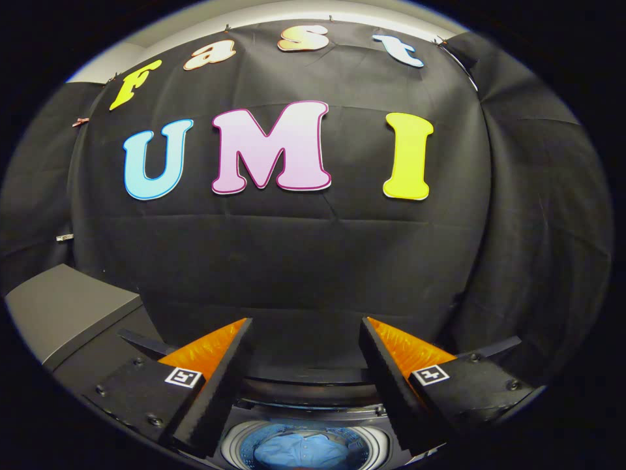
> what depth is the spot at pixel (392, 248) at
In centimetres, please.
58.0
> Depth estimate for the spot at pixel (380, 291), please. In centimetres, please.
60.5
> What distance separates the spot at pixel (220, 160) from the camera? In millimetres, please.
532
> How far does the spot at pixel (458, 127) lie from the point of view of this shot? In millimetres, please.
494
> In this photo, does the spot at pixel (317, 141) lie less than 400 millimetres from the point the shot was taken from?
no
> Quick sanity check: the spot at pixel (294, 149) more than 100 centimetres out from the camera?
no
